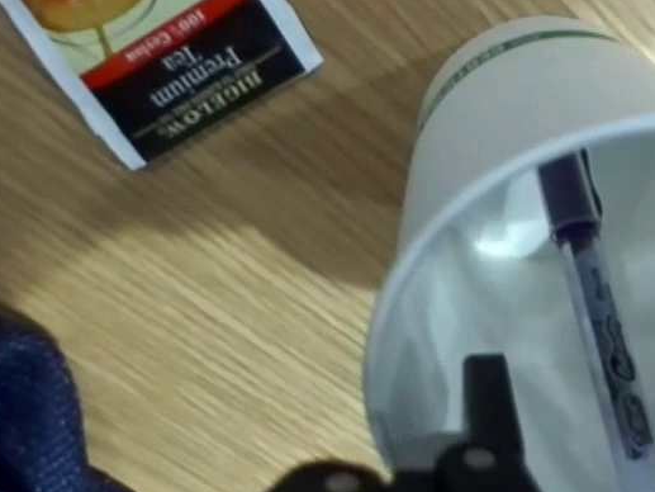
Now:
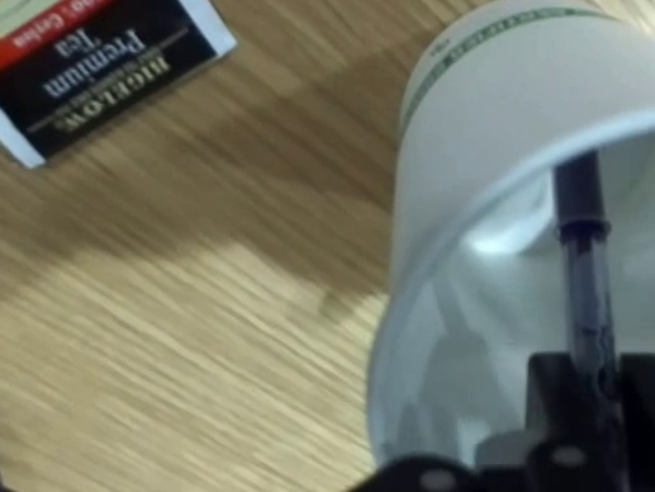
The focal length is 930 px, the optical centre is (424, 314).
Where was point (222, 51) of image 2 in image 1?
[310, 67]
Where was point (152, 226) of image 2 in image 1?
[238, 225]
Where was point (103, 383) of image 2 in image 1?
[185, 370]
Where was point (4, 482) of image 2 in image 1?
[90, 460]
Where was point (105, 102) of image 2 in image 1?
[203, 111]
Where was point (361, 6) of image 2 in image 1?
[438, 29]
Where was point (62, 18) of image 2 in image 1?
[170, 36]
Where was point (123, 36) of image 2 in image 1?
[223, 52]
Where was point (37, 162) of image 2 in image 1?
[139, 165]
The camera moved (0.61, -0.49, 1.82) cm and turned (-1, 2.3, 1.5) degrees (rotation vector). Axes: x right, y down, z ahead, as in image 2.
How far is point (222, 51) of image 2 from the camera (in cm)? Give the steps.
In image 1: (310, 67)
Lens distortion: small
With the camera's turn undone = (310, 67) rotated by (1, -2.3, -1.5) degrees = (265, 52)
Disparity in x = 265 - 222 = 43 px
Pixels from centre = 265 - 424 = -159 px
Depth = (focal length × move right - pixels from centre × move ahead) / disparity = (930 × 0.61 - (-159) × 1.82) / 43 = (567.3 - (-289.38)) / 43 = 856.68 / 43 = 19.9 cm
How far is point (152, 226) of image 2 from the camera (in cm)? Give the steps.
In image 1: (238, 225)
Lens distortion: small
With the camera's turn undone = (238, 225) rotated by (1, -2.3, -1.5) degrees = (196, 213)
Disparity in x = 196 - 152 = 44 px
Pixels from centre = 196 - 424 = -228 px
Depth = (focal length × move right - pixels from centre × move ahead) / disparity = (930 × 0.61 - (-228) × 1.82) / 44 = (567.3 - (-414.96)) / 44 = 982.26 / 44 = 22.3 cm
